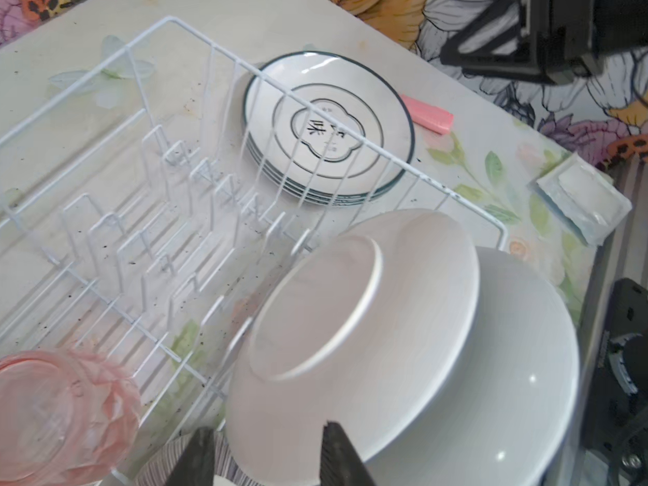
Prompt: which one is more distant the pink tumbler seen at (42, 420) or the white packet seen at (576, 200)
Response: white packet

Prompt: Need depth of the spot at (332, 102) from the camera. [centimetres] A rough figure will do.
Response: 43

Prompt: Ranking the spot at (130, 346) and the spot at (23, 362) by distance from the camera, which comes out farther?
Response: spot at (130, 346)

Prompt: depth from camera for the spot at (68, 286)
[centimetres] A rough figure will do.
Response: 28

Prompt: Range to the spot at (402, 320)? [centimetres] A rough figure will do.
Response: 17

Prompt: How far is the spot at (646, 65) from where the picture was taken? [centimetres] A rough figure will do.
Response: 50

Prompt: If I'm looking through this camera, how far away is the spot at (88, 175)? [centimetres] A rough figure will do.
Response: 33

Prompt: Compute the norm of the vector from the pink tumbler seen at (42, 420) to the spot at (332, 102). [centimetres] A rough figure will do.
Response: 40

